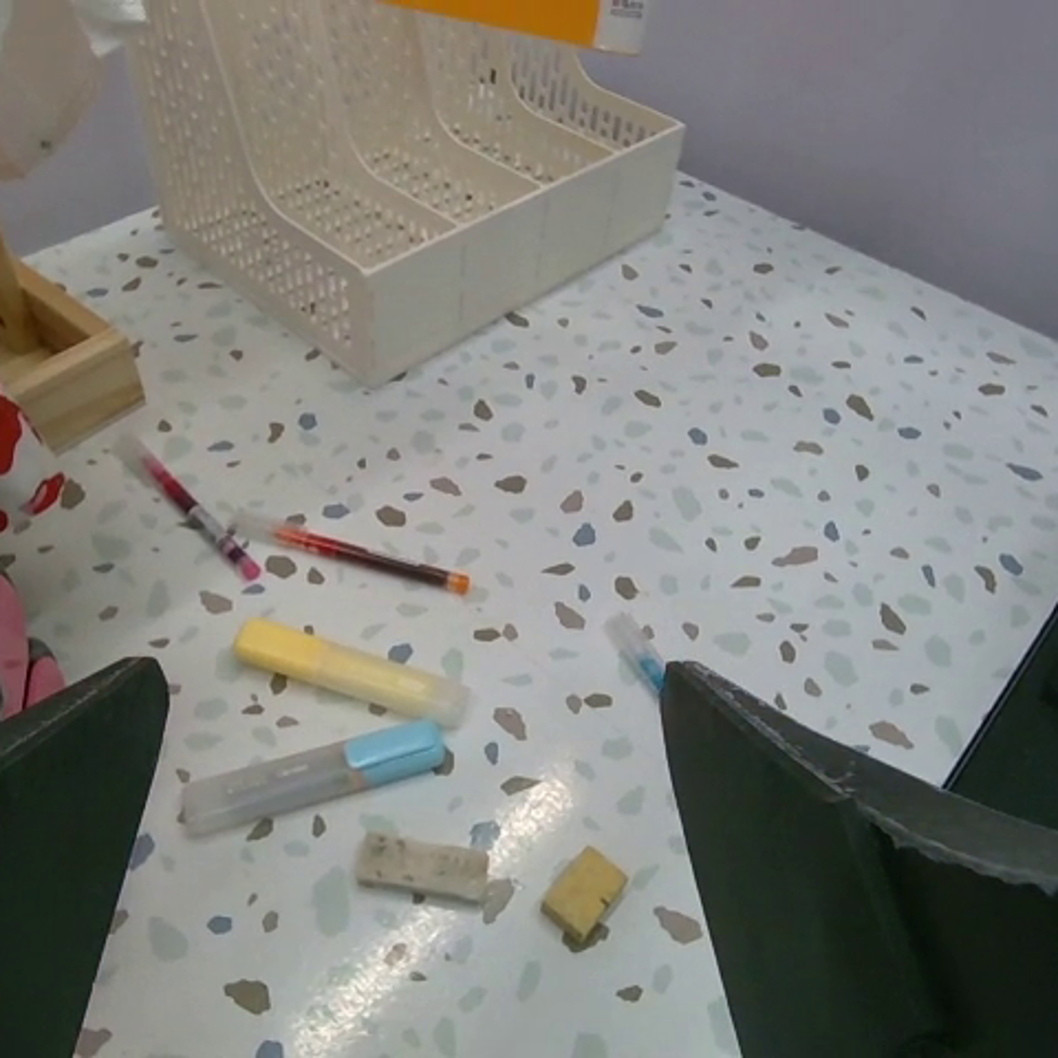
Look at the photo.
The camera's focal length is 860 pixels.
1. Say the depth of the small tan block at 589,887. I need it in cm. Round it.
Maybe 36 centimeters.
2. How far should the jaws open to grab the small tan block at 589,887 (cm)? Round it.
Approximately 2 centimeters.
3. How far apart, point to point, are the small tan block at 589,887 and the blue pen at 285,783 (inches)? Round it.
I'd say 5 inches.
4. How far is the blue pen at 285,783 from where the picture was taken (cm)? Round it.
Approximately 38 centimeters.
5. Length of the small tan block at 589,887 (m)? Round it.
My estimate is 0.03 meters.
